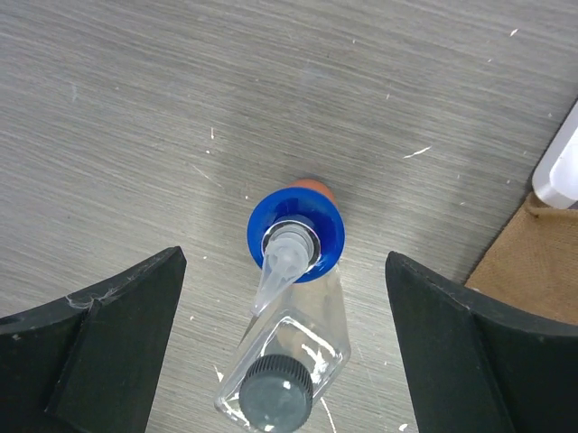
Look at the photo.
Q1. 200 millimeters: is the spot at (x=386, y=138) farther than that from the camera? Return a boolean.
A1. True

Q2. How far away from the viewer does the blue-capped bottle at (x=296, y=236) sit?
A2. 160 millimeters.

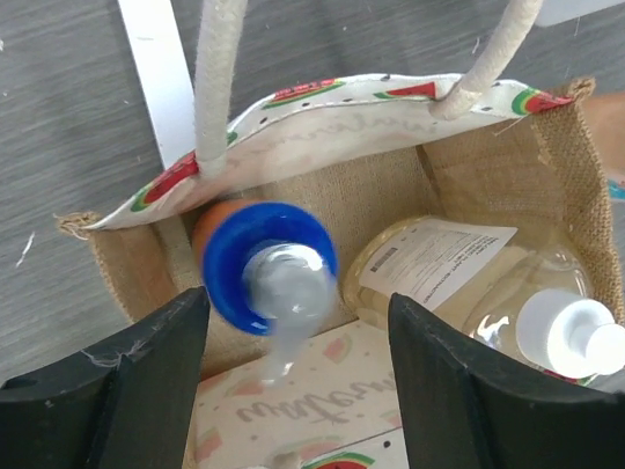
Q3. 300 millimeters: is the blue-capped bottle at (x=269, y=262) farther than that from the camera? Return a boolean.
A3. False

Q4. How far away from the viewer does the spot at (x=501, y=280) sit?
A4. 192 millimeters.

